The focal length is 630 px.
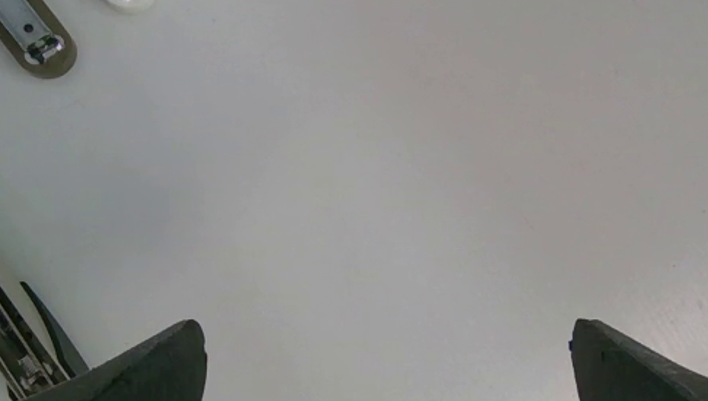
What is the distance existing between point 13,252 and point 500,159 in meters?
0.250

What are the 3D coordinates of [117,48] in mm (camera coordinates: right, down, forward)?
(-118, -75, 334)

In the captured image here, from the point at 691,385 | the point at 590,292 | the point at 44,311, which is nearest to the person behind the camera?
the point at 691,385

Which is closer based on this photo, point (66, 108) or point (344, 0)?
point (66, 108)

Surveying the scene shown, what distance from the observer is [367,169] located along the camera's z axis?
1.098ft

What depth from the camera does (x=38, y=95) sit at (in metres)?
0.326

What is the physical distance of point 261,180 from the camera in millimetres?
329

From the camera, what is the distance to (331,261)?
1.065 feet

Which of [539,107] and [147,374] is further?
[539,107]

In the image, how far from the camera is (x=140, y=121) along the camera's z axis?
328mm

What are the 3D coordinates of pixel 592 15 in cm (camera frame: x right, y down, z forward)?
(13.7, -10.6, 36.3)

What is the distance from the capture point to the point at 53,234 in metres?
0.315

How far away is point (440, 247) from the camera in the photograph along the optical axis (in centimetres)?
33.1

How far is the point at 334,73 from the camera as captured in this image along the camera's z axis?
1.122ft

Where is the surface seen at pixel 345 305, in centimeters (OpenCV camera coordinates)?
(-0.4, 5.4, 32.1)

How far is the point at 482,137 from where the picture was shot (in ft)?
1.128

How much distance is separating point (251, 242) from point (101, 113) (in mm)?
98

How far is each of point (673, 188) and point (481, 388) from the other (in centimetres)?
16.0

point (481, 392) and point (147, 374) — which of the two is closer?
point (147, 374)

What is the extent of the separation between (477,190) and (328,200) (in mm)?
80

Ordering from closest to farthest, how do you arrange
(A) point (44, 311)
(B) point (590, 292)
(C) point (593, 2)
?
(A) point (44, 311) < (B) point (590, 292) < (C) point (593, 2)

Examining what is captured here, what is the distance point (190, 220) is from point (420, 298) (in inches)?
4.86

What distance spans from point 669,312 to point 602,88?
5.21 inches
